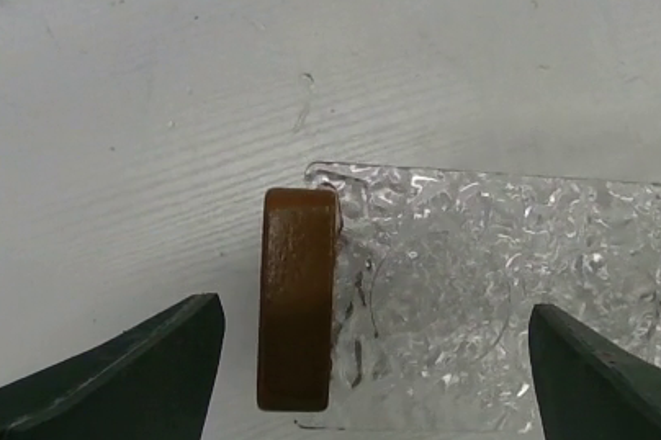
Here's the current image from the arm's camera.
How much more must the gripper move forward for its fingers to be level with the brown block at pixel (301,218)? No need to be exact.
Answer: It's 0.03 metres.
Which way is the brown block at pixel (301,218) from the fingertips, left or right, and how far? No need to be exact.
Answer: Should be 0.02 metres to the left.
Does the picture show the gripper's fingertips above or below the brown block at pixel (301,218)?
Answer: In the picture, the gripper's fingertips are below the brown block at pixel (301,218).
